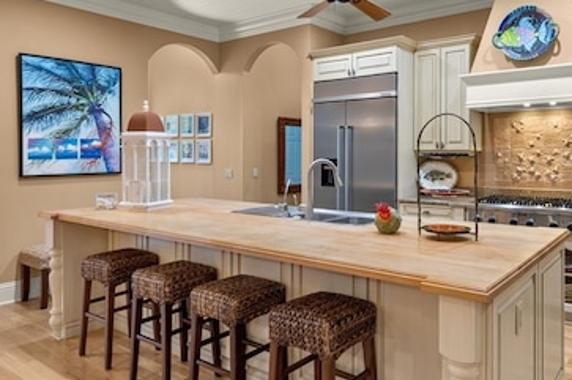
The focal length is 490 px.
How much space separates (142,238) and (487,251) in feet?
8.08

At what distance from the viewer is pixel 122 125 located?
5428mm

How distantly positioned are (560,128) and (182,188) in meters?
4.93

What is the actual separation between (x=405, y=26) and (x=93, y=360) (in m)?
4.22

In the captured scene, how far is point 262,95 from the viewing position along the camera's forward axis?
21.8 ft

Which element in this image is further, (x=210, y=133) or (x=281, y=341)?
(x=210, y=133)

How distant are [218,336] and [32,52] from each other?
3423mm

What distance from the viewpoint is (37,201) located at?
4.90 m

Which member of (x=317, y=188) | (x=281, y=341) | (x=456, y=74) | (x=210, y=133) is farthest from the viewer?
(x=210, y=133)

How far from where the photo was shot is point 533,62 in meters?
3.77

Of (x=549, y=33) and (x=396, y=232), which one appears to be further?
(x=549, y=33)

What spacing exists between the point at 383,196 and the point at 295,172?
2.57 metres

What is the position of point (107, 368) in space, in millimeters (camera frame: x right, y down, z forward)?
(-1059, 1075, 3229)

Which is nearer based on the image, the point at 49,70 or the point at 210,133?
the point at 49,70

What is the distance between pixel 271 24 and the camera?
5672mm

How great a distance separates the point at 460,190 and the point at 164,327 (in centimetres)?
315

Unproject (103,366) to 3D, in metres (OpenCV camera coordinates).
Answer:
(-1.10, 1.08, 3.27)

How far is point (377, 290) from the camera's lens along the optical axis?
87.4 inches

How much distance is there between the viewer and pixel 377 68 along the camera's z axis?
4666mm

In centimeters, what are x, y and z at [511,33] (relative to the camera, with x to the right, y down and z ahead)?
(192, -133, 386)

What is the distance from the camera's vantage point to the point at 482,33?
4422mm

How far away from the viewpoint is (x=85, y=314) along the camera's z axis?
11.1 ft

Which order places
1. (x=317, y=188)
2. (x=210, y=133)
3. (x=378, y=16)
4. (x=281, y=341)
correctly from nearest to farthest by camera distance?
(x=281, y=341) < (x=378, y=16) < (x=317, y=188) < (x=210, y=133)
